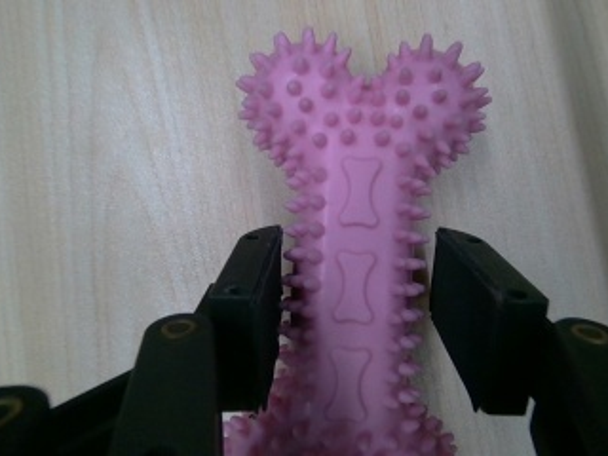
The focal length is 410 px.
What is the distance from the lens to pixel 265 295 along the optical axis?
0.242 ft

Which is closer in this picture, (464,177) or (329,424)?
(329,424)

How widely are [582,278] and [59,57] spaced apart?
16.5 centimetres

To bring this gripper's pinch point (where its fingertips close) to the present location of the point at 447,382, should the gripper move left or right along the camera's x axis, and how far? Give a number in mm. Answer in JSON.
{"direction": "right", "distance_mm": 26}

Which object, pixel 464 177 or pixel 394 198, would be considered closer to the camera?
pixel 394 198

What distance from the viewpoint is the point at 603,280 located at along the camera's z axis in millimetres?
113

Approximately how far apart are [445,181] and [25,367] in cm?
13.2

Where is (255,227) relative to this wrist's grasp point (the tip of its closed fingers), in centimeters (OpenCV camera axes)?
(-2.6, -0.7, 0.7)

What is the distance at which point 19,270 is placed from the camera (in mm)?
122

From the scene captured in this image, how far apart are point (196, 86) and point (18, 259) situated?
0.072 meters

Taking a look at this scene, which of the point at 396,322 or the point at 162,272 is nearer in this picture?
the point at 396,322

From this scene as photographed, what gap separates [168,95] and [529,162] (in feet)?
0.349

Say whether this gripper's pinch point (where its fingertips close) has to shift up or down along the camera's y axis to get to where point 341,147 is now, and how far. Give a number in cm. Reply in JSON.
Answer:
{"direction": "up", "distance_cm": 2.2}

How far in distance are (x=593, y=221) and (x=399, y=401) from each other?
83 millimetres

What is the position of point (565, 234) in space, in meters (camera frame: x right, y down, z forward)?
(0.074, 0.002, 0.114)

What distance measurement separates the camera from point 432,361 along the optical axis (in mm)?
104

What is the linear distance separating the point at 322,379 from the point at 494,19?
4.39 inches

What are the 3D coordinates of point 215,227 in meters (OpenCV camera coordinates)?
(-0.025, 0.000, 0.119)

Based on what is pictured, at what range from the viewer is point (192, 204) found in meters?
0.120

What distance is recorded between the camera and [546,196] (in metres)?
0.115

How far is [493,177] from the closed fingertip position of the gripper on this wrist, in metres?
0.047

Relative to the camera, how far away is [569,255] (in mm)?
114

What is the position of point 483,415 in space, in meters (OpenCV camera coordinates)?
(0.050, 0.052, 0.113)

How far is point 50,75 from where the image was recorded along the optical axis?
0.124 meters

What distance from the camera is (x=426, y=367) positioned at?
0.107m
